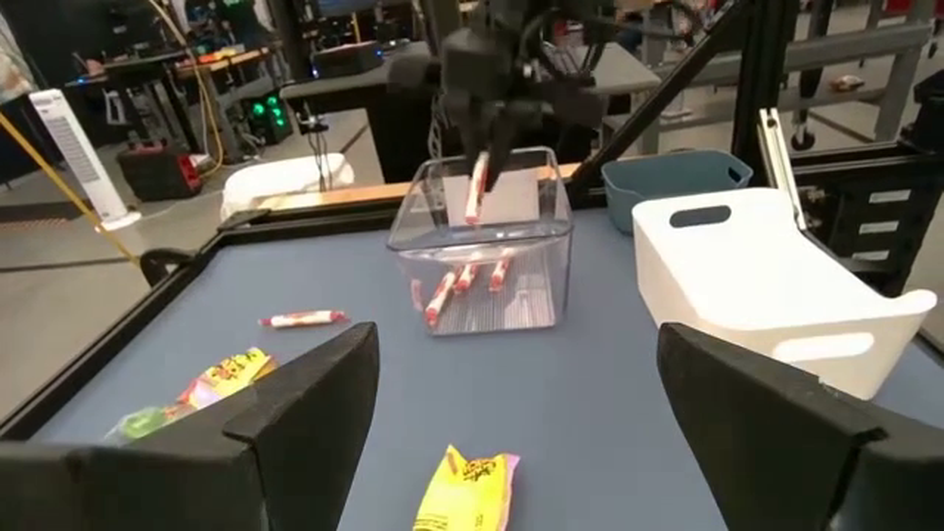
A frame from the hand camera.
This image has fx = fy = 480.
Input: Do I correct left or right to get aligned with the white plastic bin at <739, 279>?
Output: right
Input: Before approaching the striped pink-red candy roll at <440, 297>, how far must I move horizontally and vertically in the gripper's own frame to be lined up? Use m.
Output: left 0.042 metres, down 0.106 metres
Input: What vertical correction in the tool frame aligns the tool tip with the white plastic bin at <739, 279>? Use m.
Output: down 0.107 metres
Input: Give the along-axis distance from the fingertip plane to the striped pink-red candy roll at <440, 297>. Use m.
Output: roughly 0.282 metres
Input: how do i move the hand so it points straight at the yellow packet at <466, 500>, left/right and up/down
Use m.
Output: left 0.016 metres, down 0.162 metres
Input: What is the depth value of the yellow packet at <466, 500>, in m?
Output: roughly 0.274 metres
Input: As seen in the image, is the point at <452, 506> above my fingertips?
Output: no
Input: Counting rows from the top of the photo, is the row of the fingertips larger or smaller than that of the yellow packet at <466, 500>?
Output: smaller
